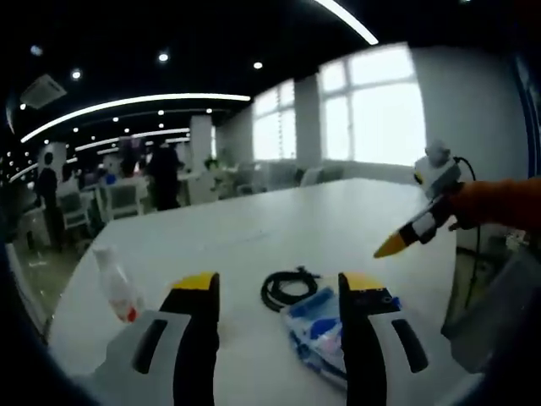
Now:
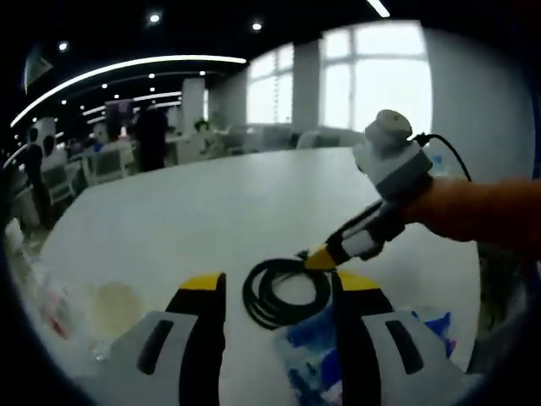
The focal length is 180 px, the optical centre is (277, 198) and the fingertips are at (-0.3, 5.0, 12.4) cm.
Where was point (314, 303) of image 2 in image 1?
[308, 293]
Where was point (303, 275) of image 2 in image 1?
[302, 280]
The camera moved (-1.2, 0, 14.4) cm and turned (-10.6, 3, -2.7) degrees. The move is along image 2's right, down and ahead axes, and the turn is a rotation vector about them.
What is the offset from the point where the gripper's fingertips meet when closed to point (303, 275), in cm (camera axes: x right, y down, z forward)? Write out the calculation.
Same point in image 1: (302, 280)
Lens distortion: too large to triangulate
Depth by eye ≈ 23.8 cm
Right of the camera ≈ 3.8 cm
Down from the camera ≈ 11.0 cm
From the fingertips = (right, down, depth) − fingertips = (3.8, 11.0, 23.8) − (-0.3, 5.0, 12.4) = (4.1, 6.0, 11.4) cm
Is that point where the fingertips would close? no
